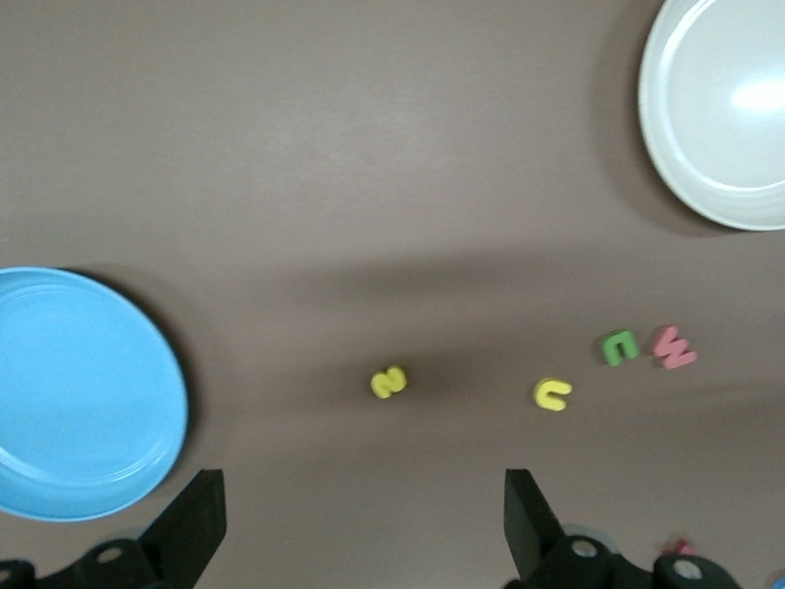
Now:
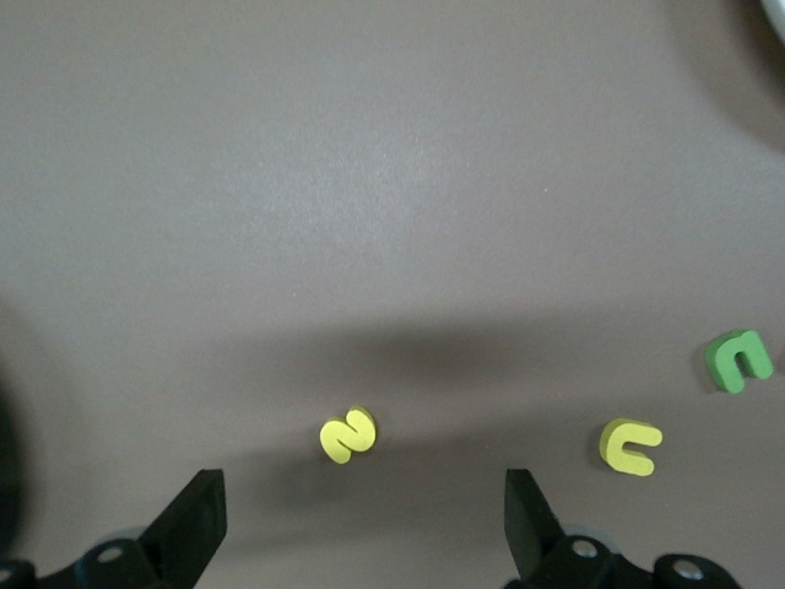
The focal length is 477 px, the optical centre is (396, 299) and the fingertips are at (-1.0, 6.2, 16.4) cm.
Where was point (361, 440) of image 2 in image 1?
[396, 385]
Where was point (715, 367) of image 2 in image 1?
[604, 350]
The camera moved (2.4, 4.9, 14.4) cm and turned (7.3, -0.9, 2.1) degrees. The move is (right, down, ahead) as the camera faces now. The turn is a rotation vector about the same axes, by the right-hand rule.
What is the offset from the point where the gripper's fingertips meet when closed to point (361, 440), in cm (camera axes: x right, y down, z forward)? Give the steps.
Match in image 1: (396, 385)
Lens distortion: small
Corrected for the turn = (396, 385) rotated by (-7.3, 0.9, -2.1) degrees = (408, 449)
Disparity in x = 408 - 361 = 47 px
Pixels from centre = 408 - 396 = 12 px
Depth = (focal length * move right - pixels from centre * move ahead) / disparity = (477 * 2.4 - 12 * 14.4) / 47 = (1144.8 - 172.8) / 47 = 972 / 47 = 20.7 cm
Right of the camera = (x - centre x) * depth / focal length = (361 - 396) * 20.7 / 477 = -1.5 cm
Down from the camera = (y - centre y) * depth / focal length = (440 - 299) * 20.7 / 477 = 6.1 cm
From the fingertips = (right, down, depth) - fingertips = (-1.5, 6.1, 20.7) - (-1.0, 6.2, 16.4) = (-0.5, -0.1, 4.3) cm
Between the fingers? no
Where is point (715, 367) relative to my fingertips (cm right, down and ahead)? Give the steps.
Match in image 1: (604, 350)
Lens distortion: small
Corrected for the turn = (604, 350) rotated by (-7.3, 0.9, -2.1) degrees = (620, 405)
Disparity in x = 620 - 715 = -95 px
Pixels from centre = 620 - 396 = 224 px
Depth = (focal length * move right - pixels from centre * move ahead) / disparity = (477 * 2.4 - 224 * 14.4) / (-95) = (1144.8 - 3225.6) / (-95) = -2080.8 / (-95) = 21.9 cm
Right of the camera ~ 14.8 cm
Down from the camera ~ 3.2 cm
From the fingertips = (right, down, depth) - fingertips = (14.8, 3.2, 21.9) - (-1.0, 6.2, 16.4) = (15.8, -3.0, 5.5) cm
Between the fingers? no
